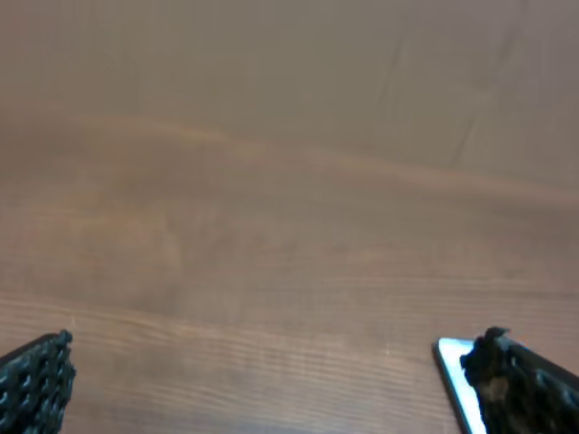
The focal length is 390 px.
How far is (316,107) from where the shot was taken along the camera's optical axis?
1.937 feet

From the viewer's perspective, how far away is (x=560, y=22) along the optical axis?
1.787 feet

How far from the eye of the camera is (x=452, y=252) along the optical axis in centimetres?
44.4

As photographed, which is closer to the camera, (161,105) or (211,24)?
(211,24)

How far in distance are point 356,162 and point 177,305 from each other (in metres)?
0.38

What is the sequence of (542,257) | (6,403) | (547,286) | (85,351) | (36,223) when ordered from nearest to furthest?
1. (6,403)
2. (85,351)
3. (36,223)
4. (547,286)
5. (542,257)

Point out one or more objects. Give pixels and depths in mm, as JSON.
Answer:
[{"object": "phone", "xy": [454, 368], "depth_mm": 304}]

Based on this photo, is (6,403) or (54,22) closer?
(6,403)

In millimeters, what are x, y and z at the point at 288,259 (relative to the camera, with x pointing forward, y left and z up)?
(379, 1, -41)

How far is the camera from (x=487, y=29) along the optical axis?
1.792 feet

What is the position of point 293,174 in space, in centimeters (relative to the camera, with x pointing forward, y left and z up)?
(53.0, -0.5, 5.7)

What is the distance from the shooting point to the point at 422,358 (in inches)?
12.27

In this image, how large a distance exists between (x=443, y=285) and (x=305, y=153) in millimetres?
287

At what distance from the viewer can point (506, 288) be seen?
0.41 meters

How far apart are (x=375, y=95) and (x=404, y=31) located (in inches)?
3.55

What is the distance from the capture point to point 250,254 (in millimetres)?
375

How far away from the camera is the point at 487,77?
579 millimetres

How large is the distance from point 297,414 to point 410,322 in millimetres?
138
